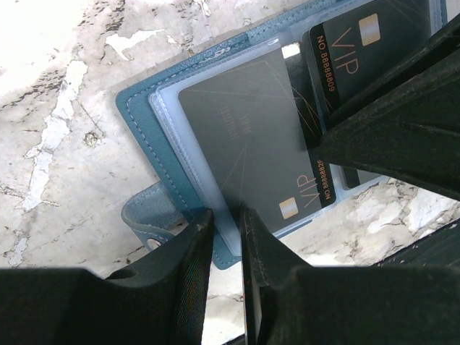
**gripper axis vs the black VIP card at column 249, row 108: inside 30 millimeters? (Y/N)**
N

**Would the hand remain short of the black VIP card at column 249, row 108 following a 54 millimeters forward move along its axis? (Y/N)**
N

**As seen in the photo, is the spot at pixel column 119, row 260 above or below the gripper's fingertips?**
below

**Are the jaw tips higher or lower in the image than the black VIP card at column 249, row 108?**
lower

